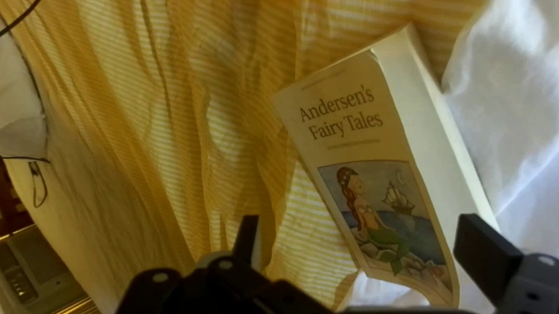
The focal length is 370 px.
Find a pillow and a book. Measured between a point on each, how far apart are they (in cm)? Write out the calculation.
Pillow: at (7, 111), depth ≈ 95.1 cm
Book: at (365, 113), depth ≈ 24.0 cm
Difference across the image ≈ 80.1 cm
Depth difference = 95.1 − 24.0 = 71.1 cm
Straight-line distance = √(difference across the image² + depth difference²) = √(80.1² + 71.1²) = 107.1 cm
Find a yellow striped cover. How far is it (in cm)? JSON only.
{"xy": [162, 71], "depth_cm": 51.4}
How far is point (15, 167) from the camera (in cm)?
154.6
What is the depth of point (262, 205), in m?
0.455
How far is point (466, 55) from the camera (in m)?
0.198
